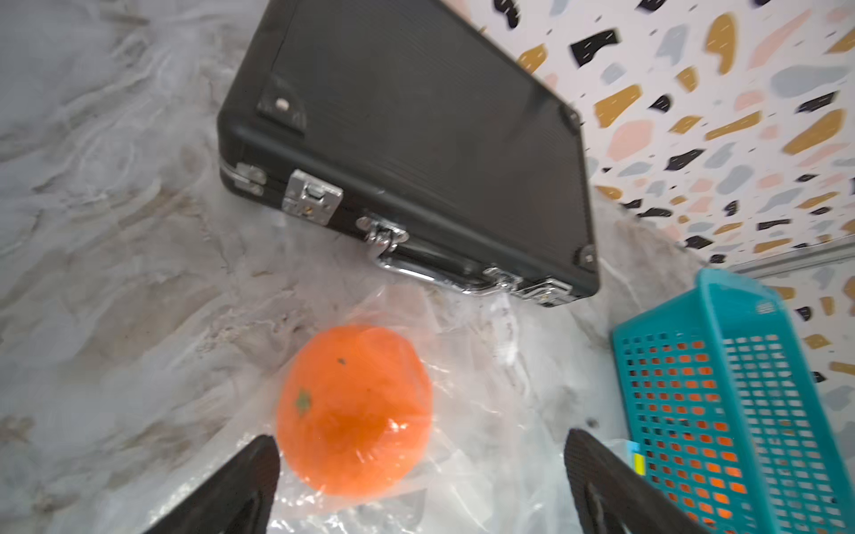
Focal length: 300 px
Measured along the approach axis, the fingertips are short of the orange at (354, 414) by 1.1 inches.
Horizontally, the orange at (354, 414) is offset from the gripper to the left.
